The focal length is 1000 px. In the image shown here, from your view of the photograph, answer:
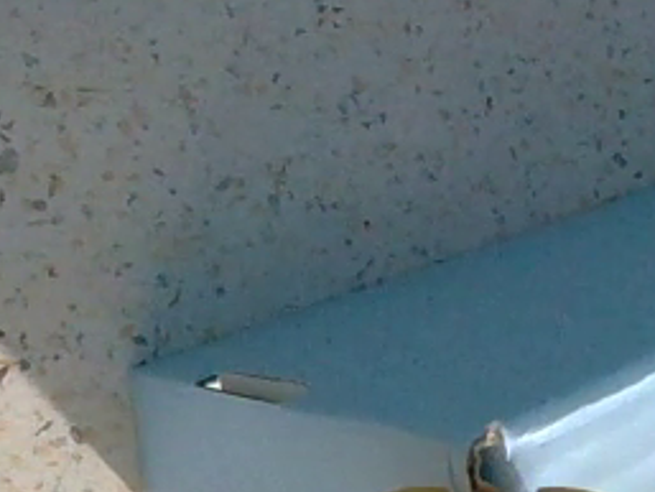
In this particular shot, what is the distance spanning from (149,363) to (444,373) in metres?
0.10

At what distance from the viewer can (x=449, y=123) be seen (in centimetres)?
24.0

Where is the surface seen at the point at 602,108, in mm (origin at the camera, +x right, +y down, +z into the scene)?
(74, -37, 261)

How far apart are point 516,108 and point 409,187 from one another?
0.04 m

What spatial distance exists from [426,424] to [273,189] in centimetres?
12.4

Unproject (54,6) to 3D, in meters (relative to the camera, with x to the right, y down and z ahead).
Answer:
(-0.053, -0.047, 0.202)

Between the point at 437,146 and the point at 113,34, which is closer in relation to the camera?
the point at 113,34

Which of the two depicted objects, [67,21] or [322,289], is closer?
[67,21]

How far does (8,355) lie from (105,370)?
1.8cm

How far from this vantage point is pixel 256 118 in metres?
0.22

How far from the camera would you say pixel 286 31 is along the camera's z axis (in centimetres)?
22.3

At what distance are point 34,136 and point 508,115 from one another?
113mm

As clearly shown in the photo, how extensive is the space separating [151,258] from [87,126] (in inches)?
1.16

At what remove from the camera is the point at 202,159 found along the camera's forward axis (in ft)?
0.70

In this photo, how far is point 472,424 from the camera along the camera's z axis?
0.10 metres

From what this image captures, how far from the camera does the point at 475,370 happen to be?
12.0 centimetres

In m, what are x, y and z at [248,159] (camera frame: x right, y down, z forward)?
(-0.017, -0.019, 0.219)

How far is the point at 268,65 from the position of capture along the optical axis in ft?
0.72

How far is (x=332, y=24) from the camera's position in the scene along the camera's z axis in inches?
8.95

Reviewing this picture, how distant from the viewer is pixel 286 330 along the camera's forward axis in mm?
196
